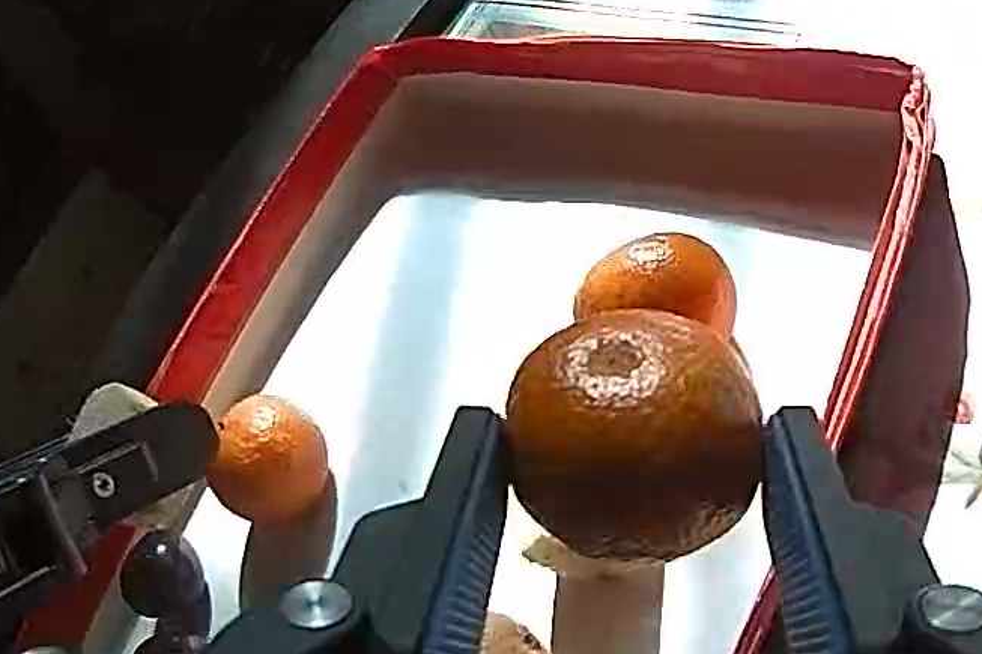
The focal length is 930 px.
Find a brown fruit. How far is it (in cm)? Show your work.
Location: (635, 423)
Edges: (507, 435), (760, 435)
Size in pixels = 760 - 507 = 253 px
Actual size ≈ 3.2 cm
Distance from the camera = focal length * actual size / size in pixels = 930 * 3.2 / 253 = 11.8 cm
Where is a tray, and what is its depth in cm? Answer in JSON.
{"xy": [426, 233], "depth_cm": 29.0}
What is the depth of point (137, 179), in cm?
153.0
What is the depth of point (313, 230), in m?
0.30
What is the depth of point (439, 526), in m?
0.09
